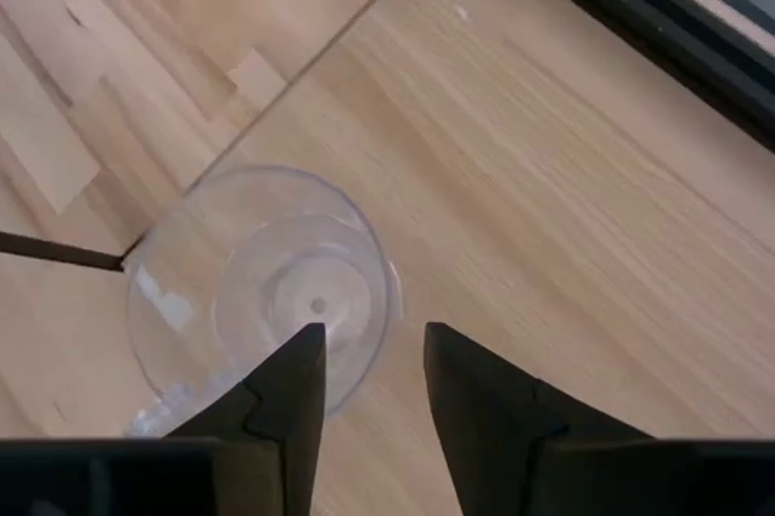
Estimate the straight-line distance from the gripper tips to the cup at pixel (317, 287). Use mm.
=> I estimate 97 mm.
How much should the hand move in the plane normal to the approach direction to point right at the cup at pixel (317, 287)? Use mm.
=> You'd move 20 mm to the left and 27 mm down.
